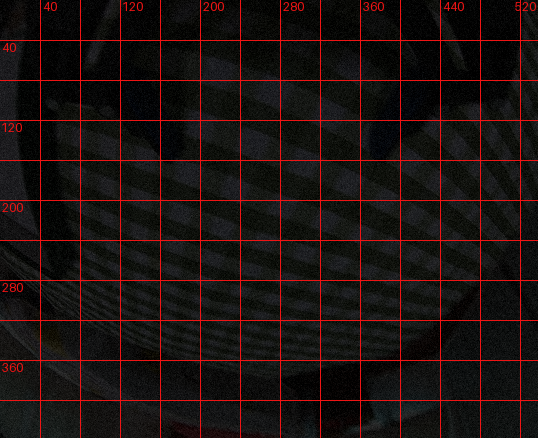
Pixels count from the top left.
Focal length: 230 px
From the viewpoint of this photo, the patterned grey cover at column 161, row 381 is 0.439 m away.
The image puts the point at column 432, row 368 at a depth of 1.405 m.
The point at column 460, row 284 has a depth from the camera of 0.179 m.
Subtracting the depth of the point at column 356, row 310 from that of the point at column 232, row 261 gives -0.037 m.
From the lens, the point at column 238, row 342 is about 0.237 m away.
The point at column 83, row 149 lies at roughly 0.110 m from the camera.
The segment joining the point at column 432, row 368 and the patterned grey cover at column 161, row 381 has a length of 2.310 m.
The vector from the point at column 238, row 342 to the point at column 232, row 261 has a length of 0.137 m.
